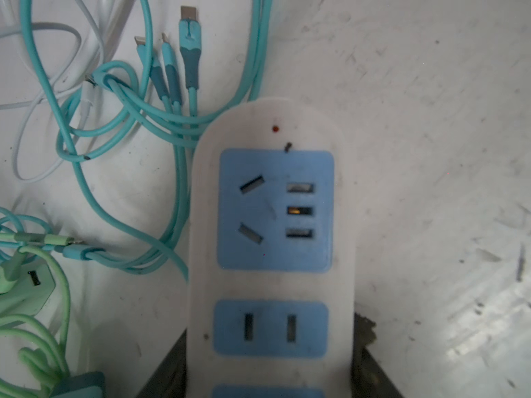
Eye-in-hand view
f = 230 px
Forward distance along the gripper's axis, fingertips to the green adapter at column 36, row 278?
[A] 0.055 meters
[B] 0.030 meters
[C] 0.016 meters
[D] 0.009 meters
[A]
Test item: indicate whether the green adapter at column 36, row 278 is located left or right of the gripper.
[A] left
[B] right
[A]
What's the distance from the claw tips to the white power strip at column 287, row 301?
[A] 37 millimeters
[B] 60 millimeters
[A]
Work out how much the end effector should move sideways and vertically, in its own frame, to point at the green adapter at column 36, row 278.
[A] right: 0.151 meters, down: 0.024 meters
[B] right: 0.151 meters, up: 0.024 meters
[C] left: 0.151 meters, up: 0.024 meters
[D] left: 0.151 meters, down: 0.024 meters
[D]
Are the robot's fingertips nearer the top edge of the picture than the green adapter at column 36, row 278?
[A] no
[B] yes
[A]
